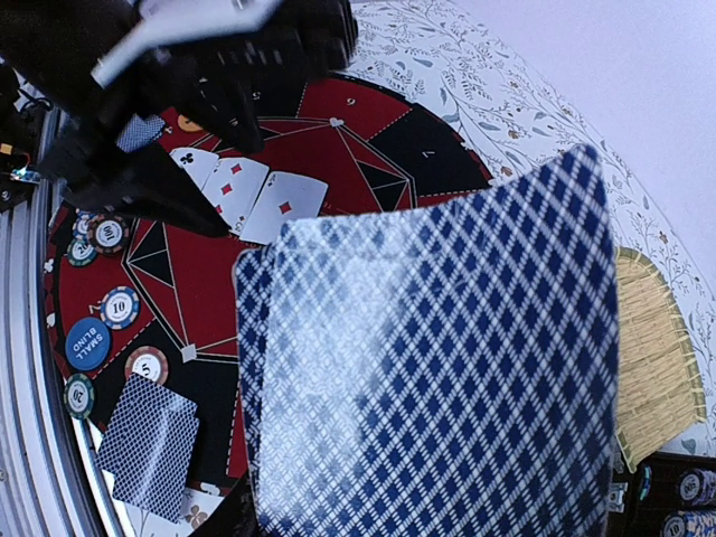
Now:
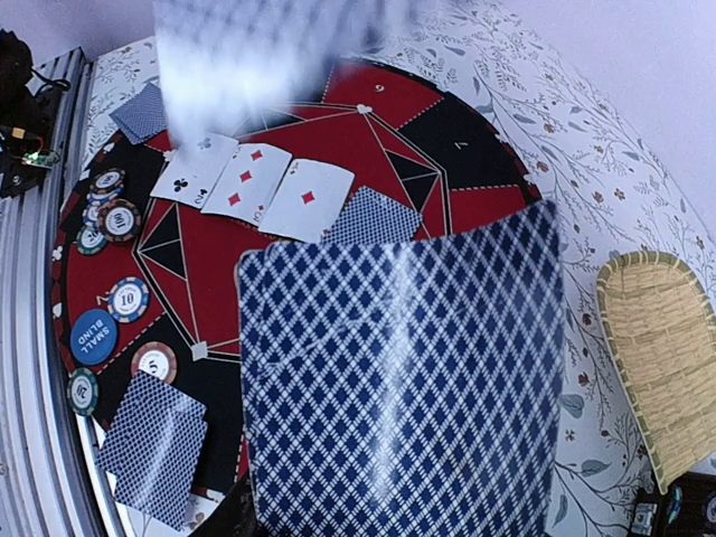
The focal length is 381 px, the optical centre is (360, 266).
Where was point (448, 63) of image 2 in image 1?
[416, 75]
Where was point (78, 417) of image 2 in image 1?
[75, 421]
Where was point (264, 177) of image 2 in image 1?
[244, 189]
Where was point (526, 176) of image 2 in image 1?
[490, 180]
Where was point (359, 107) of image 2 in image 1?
[332, 121]
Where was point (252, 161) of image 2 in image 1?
[232, 174]
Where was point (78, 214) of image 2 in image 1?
[68, 227]
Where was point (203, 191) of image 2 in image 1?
hidden
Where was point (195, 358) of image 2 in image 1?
[185, 360]
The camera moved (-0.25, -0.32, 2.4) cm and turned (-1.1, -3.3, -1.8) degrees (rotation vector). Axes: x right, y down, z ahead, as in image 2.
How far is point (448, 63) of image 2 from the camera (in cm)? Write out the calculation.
Match in image 1: (416, 75)
Lens distortion: too large to triangulate
Depth ≈ 44.3 cm
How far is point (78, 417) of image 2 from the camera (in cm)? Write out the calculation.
Match in image 1: (75, 421)
Lens distortion: too large to triangulate
Depth ≈ 24.2 cm
